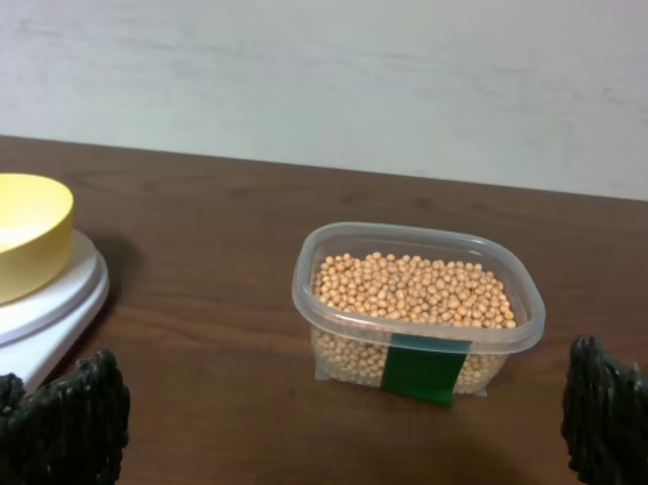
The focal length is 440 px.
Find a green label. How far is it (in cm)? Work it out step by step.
Location: (419, 375)
Opposite edges: (388, 356), (457, 374)
Apparent span = √((457 - 388)² + (374 - 356)²) = 71 px
Actual span ≈ 4.5 cm
Depth = focal length · actual span / apparent span = 440 · 4.5 / 71 = 27.9 cm
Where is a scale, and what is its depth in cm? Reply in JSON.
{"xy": [14, 337], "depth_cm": 27.6}
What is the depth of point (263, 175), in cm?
58.3
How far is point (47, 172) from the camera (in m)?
0.546
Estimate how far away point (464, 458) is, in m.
0.262
